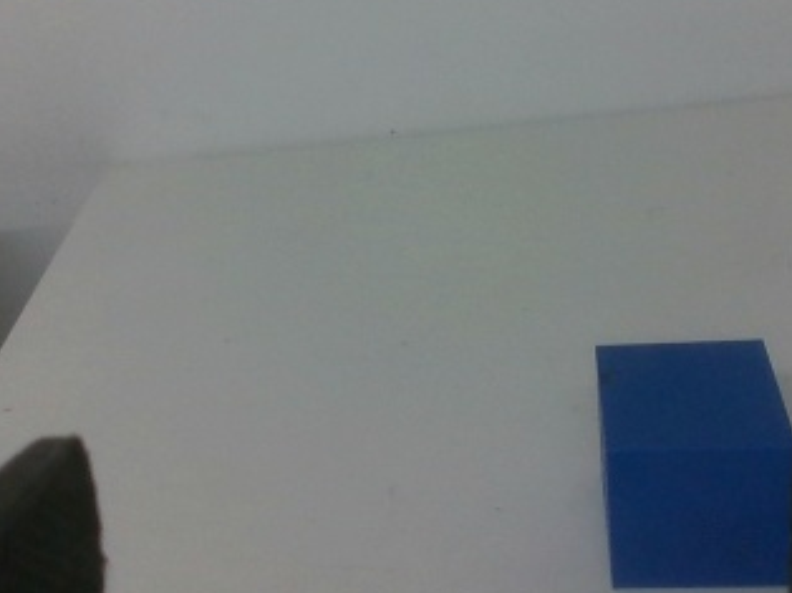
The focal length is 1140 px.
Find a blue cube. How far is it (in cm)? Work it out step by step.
Pixel: (689, 399)
Endpoints: (692, 345), (703, 587)
Span in the image = √((703 − 692)² + (587 − 345)²) = 242 px
Real span ≈ 6.9 cm
Depth = focal length × real span / span in the image = 1140 × 6.9 / 242 = 32.5 cm
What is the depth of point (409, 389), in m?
0.437
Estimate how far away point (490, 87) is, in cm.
64.0
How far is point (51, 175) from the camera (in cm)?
67.1
